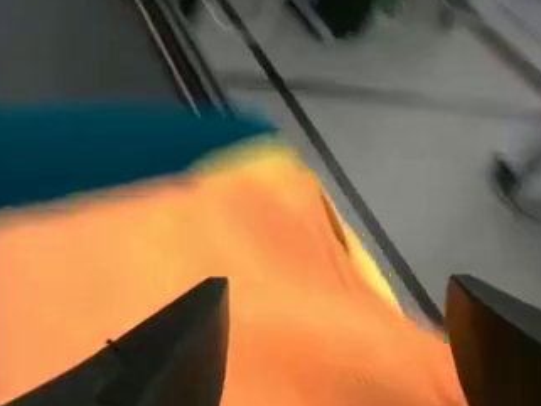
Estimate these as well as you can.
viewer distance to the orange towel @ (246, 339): 0.6 ft.
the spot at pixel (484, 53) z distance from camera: 11.6 ft.
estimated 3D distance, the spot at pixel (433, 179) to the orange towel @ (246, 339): 6.9 ft.
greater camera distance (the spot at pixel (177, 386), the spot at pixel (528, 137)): The spot at pixel (528, 137).
